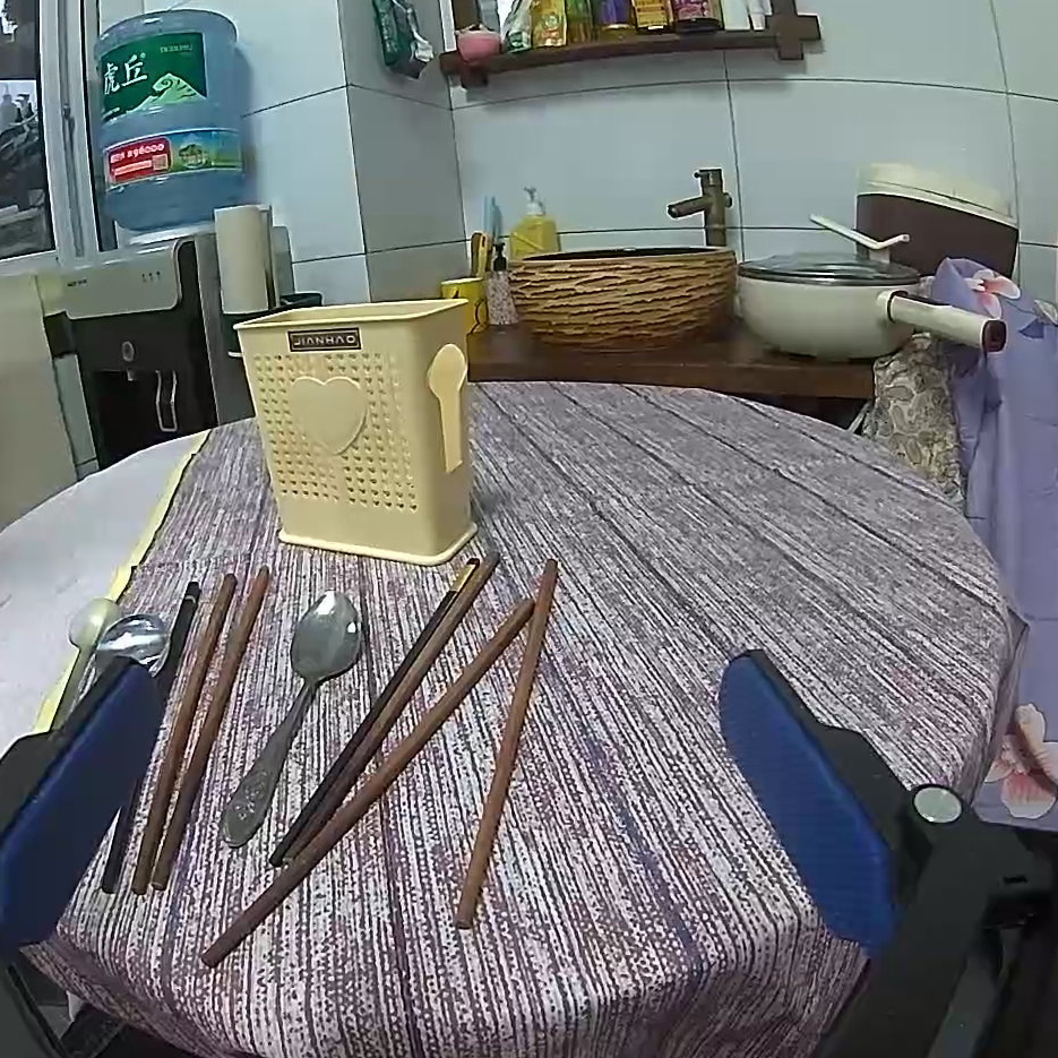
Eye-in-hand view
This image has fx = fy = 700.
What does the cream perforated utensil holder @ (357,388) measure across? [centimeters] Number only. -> 13.6
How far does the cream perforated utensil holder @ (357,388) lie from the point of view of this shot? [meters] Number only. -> 0.408
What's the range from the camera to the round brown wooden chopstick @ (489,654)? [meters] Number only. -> 0.325
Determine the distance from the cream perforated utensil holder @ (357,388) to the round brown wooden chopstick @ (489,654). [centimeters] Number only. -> 17.4
